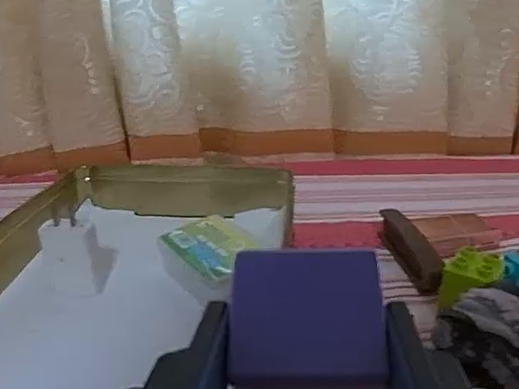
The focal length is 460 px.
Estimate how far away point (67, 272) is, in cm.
26.5
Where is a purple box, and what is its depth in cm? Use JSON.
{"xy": [308, 310], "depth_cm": 11.0}
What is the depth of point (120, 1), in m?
0.425
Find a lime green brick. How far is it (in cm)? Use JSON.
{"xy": [470, 269], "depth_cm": 25.1}
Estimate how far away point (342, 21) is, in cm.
50.6
